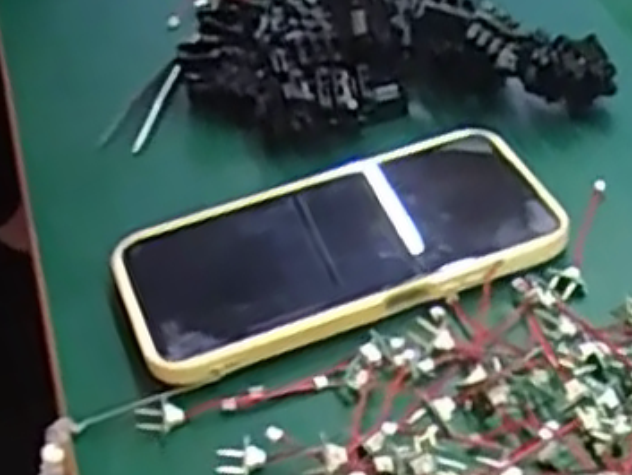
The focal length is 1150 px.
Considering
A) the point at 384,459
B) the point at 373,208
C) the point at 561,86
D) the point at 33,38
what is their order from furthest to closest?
the point at 33,38, the point at 561,86, the point at 373,208, the point at 384,459

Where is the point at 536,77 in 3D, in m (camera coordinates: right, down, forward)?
(0.098, -0.071, 0.512)

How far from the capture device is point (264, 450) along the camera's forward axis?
388 millimetres

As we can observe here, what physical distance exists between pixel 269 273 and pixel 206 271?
0.026m

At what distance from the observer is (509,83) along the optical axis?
0.534m

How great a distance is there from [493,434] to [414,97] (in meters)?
0.206

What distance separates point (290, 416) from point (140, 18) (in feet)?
0.901

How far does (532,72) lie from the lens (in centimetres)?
51.2

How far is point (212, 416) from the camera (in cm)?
40.7

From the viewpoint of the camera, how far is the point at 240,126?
53.7 cm

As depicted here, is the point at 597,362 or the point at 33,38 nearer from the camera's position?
the point at 597,362

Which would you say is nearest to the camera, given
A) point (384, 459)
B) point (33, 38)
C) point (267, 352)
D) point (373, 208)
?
point (384, 459)

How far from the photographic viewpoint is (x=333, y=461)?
0.376 metres

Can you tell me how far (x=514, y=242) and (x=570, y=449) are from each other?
0.092 meters

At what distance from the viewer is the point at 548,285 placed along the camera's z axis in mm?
436

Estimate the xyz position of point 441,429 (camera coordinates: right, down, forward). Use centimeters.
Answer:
(4.2, 6.4, 38.4)

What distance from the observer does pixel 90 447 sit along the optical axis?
0.408 m

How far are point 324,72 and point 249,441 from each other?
0.189 m

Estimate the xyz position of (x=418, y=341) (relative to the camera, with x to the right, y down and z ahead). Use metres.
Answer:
(0.037, 0.038, 0.416)

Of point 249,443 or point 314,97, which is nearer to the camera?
point 249,443

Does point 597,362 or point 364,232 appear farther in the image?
point 364,232

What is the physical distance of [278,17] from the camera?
56.8 centimetres
